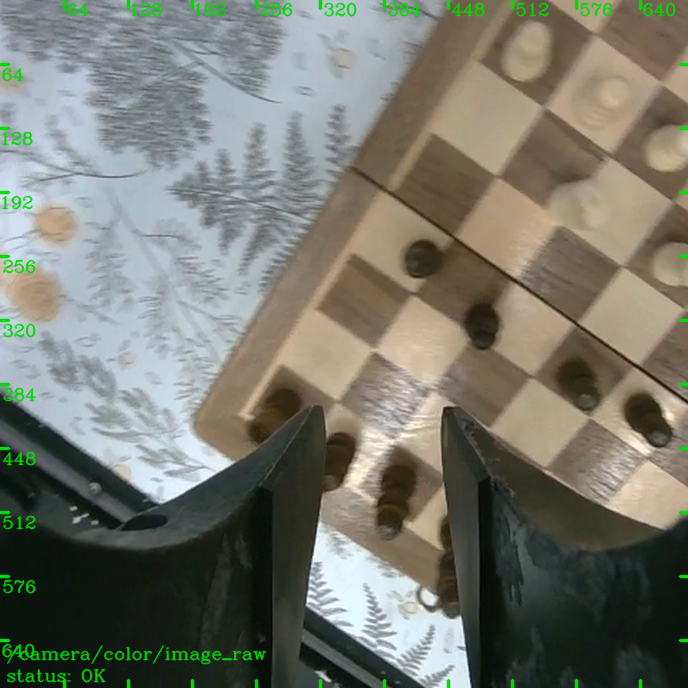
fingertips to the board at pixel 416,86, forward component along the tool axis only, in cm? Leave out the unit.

13.4

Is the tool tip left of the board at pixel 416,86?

yes

